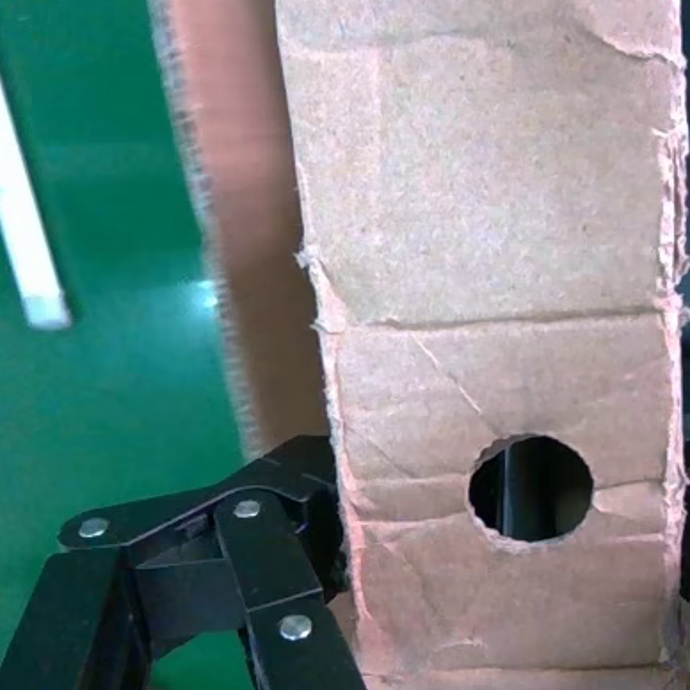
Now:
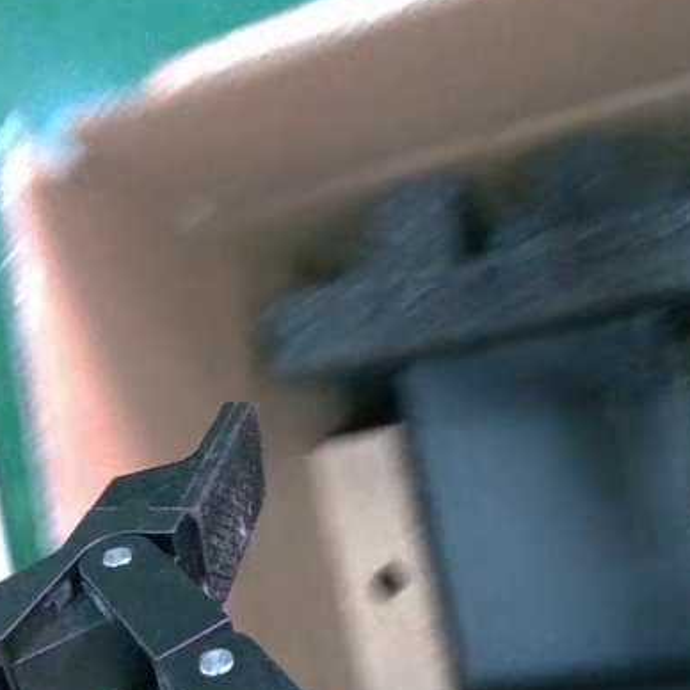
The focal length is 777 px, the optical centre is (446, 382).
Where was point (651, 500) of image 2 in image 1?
out of view
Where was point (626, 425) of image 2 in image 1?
out of view
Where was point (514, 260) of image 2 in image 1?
out of view
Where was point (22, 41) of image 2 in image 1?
out of view
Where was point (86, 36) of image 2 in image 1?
out of view
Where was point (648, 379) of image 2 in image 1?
out of view
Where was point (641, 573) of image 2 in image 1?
out of view
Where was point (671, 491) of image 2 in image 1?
out of view
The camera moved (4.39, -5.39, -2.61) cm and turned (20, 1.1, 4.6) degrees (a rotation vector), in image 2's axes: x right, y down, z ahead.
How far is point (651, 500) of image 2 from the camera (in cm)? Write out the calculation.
Match in image 1: out of view, so can't triangulate
Depth by eye ≈ 45.6 cm
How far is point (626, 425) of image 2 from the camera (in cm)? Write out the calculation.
Match in image 1: out of view, so can't triangulate
Depth by eye ≈ 45.3 cm
